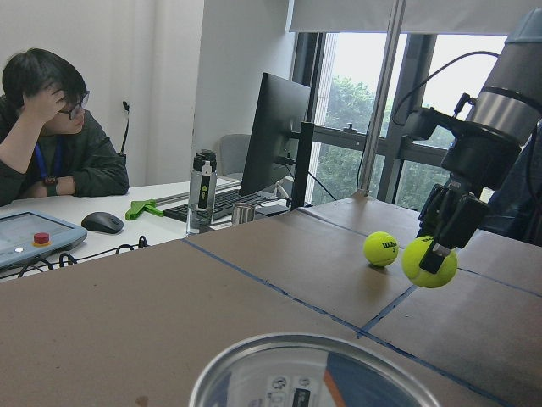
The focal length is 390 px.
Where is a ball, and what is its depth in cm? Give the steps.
Location: (381, 249)
Opposite edges: (380, 231), (380, 266)
Size in pixels = 266 - 231 = 35 px
Physical size ≈ 6.7 cm
Distance from the camera = focal length × physical size / size in pixels = 390 × 6.7 / 35 = 74.7 cm
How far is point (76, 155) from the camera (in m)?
1.315
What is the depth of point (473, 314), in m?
0.641
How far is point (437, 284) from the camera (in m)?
0.512
